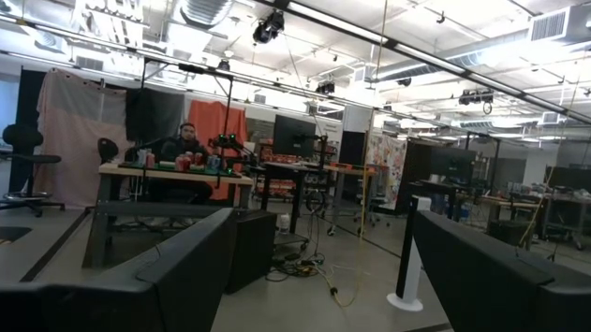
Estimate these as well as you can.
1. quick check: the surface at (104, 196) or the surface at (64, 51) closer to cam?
the surface at (104, 196)
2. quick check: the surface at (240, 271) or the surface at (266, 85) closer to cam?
the surface at (240, 271)
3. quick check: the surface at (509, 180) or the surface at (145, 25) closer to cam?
the surface at (145, 25)
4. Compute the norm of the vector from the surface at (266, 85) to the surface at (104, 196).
3.28 meters
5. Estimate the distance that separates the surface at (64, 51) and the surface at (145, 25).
1.27 meters
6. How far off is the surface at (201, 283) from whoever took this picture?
0.08 meters
